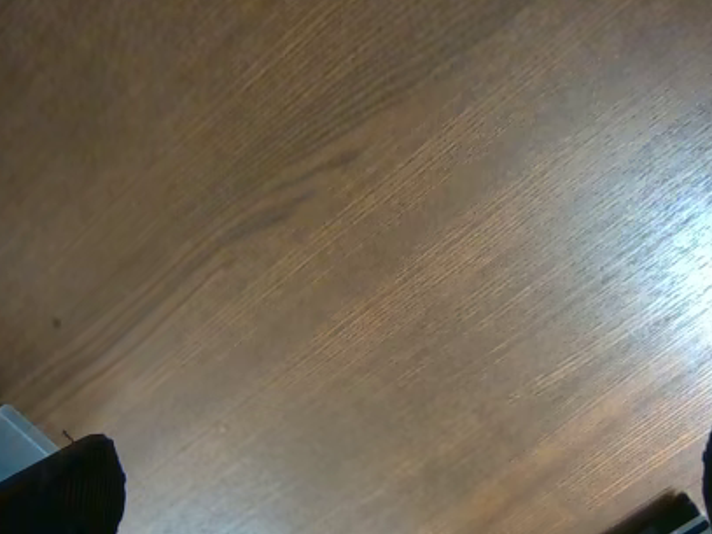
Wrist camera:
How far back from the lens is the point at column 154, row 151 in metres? 0.326 m
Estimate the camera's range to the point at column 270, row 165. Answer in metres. 0.324 m
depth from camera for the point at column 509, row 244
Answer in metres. 0.329 m
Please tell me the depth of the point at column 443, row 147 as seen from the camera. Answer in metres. 0.316 m
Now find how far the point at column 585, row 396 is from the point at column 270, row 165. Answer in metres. 0.243 m
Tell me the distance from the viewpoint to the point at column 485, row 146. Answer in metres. 0.314 m
